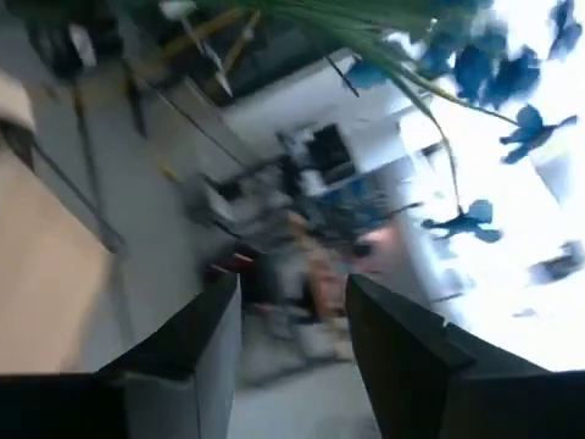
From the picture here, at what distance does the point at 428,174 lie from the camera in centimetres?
382.3

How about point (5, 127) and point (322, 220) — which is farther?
point (322, 220)

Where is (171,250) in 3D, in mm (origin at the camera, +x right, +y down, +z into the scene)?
(-891, 228, 2830)

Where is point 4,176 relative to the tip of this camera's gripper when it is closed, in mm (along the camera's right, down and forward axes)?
(-340, -70, 325)

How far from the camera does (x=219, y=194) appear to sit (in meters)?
3.91

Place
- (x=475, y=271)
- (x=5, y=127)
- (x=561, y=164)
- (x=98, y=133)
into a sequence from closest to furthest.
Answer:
(x=5, y=127)
(x=98, y=133)
(x=561, y=164)
(x=475, y=271)

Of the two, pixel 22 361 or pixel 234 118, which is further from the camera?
pixel 234 118

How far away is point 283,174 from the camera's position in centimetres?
370.1

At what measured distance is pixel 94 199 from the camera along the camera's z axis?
7.276 ft

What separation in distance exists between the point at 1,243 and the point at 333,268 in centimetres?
319.3

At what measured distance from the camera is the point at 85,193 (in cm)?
215.5

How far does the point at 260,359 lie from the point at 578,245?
2.71 meters

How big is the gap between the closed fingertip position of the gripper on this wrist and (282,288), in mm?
3103

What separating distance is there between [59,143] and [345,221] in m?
2.53

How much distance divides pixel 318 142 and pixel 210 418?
3.54 meters

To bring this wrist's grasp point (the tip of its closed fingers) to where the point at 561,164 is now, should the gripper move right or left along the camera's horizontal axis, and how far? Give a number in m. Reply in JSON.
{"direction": "right", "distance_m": 2.008}

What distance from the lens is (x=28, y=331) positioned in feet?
1.26

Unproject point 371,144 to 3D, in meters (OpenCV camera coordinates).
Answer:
(0.773, -0.747, 4.011)

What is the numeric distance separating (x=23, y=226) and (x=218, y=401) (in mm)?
468

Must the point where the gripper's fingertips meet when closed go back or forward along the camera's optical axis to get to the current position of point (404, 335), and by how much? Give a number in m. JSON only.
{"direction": "back", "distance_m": 0.036}

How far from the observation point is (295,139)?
11.933 feet

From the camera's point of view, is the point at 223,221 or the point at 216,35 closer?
the point at 216,35

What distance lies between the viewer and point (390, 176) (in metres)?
3.89

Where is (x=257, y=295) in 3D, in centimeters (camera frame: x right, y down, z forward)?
(-26.5, 57.0, 294.3)

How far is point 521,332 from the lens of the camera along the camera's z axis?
134.01 inches

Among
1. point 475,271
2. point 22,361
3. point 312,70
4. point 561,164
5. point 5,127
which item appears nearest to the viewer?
point 22,361

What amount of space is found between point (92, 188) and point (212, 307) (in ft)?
8.06
